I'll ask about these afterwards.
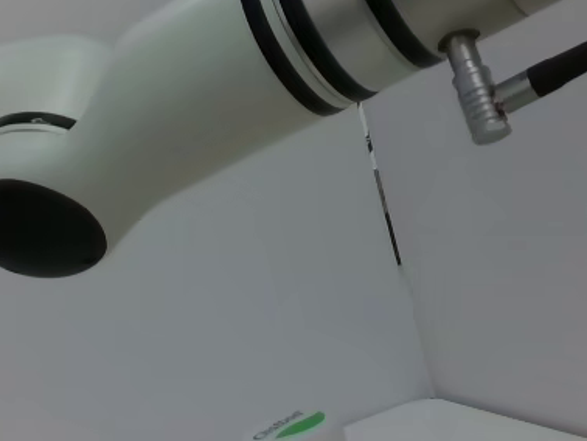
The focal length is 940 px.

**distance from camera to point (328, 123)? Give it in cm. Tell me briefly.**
It's about 90.5 cm away.

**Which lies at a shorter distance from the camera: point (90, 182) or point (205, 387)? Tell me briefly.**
Point (90, 182) is closer.

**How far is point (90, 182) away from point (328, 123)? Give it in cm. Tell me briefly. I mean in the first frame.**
It comes to 58.7 cm.

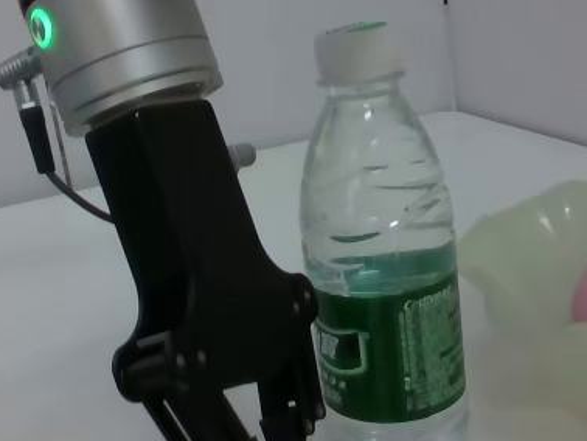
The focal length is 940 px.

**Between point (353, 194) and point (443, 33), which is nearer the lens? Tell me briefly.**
Point (353, 194), I think.

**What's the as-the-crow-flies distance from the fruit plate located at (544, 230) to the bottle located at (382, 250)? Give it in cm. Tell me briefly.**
Close to 18.6 cm.

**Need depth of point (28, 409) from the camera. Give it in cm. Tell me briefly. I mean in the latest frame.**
Point (28, 409) sits about 48.1 cm away.

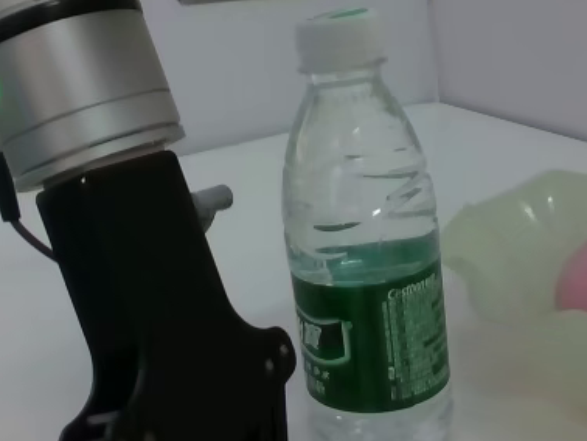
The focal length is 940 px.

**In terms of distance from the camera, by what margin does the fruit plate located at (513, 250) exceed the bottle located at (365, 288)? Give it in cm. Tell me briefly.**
Close to 14.0 cm.

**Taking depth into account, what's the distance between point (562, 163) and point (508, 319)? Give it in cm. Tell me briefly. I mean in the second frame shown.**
They're about 40.0 cm apart.

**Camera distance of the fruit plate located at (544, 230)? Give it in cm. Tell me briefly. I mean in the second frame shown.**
It's about 50.4 cm away.

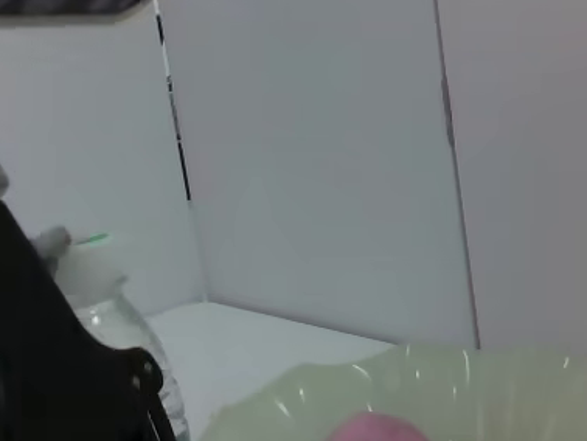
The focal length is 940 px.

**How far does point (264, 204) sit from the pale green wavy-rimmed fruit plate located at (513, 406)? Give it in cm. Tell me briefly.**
Straight line: 42.1 cm.

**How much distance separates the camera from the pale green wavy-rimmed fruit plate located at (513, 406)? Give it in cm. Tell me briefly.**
The pale green wavy-rimmed fruit plate located at (513, 406) sits about 52.8 cm away.

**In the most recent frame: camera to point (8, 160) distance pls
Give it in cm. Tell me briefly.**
91.2 cm.

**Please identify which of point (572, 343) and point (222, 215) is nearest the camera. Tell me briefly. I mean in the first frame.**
Looks like point (572, 343).

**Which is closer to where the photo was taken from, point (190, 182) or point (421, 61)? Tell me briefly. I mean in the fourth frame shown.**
That's point (421, 61).

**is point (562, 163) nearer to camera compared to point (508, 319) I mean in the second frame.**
No

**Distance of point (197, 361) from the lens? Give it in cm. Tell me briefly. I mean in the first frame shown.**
The camera is 85.9 cm from point (197, 361).

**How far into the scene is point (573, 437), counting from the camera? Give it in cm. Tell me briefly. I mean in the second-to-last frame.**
Its depth is about 38.9 cm.

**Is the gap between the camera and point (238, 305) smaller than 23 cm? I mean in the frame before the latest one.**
No

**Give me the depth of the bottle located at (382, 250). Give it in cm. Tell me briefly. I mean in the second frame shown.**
Somewhere near 34.8 cm.

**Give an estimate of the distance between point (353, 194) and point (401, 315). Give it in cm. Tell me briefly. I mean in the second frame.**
Close to 4.9 cm.

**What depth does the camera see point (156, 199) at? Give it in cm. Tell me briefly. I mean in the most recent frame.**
Estimated at 100.5 cm.

